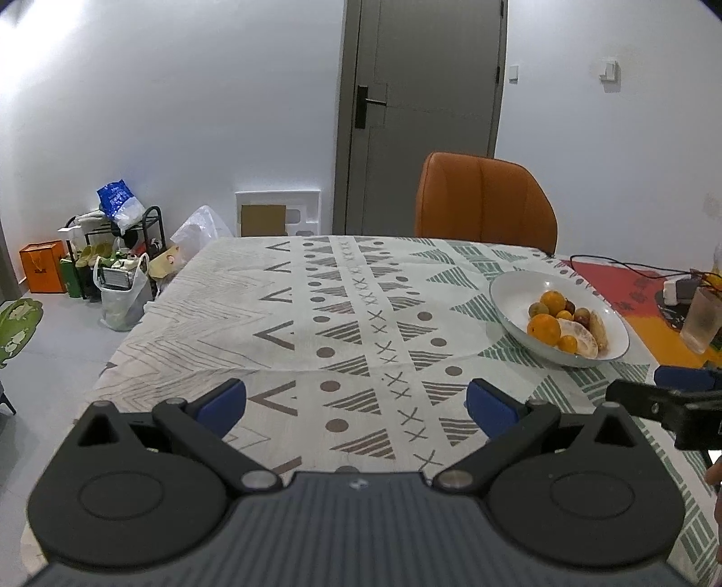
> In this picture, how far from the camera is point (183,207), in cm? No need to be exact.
167 cm.
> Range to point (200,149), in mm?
1524 mm.
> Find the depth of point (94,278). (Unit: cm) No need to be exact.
135 cm.
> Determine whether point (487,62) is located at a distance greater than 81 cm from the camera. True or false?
True.
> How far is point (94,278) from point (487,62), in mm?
2428 mm.
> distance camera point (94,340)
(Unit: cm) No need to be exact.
135 cm.
